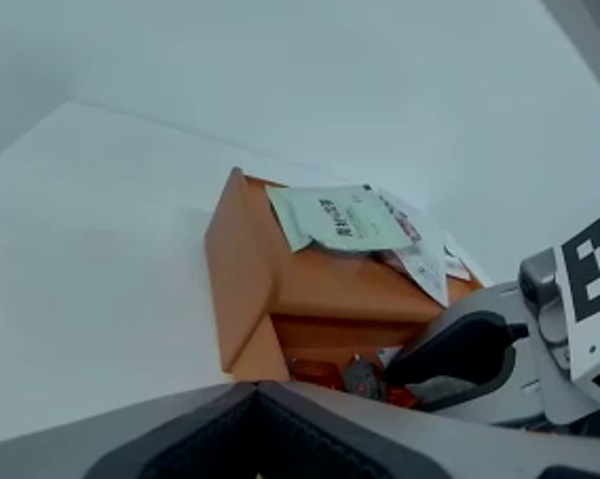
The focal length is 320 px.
(1) From the camera's point of view, is the point at (x=396, y=9) or the point at (x=410, y=163) farther away?
Solution: the point at (x=410, y=163)
(2) Is the point at (x=199, y=250) more than 0.2 m from where the picture was taken? Write 1 for yes and 0 for no.
Solution: 1
(3) What's the as-the-crow-flies distance from the point at (x=531, y=98) to the point at (x=275, y=245)?
Solution: 0.837 m
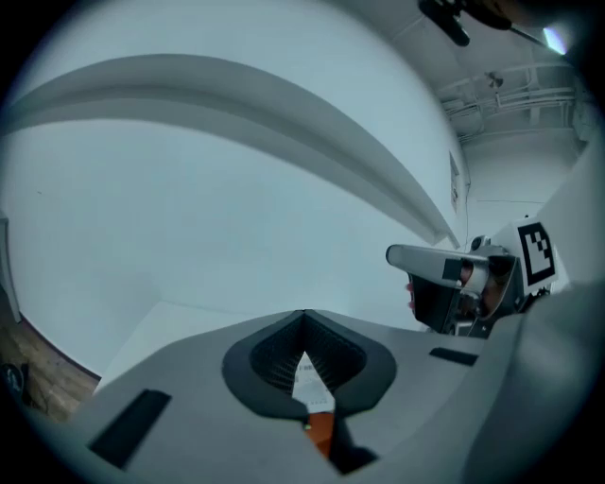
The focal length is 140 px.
(4) From the camera's point of view, is the point at (x=262, y=156) or the point at (x=327, y=156) farther away?
Solution: the point at (x=327, y=156)
(5) Is the point at (x=174, y=229) more than 0.69 m from where the picture was taken? Write 1 for yes and 0 for no.
Solution: 0
(6) What's the as-the-crow-flies distance from the point at (x=262, y=156) to the point at (x=327, y=156)?
Solution: 0.275 m
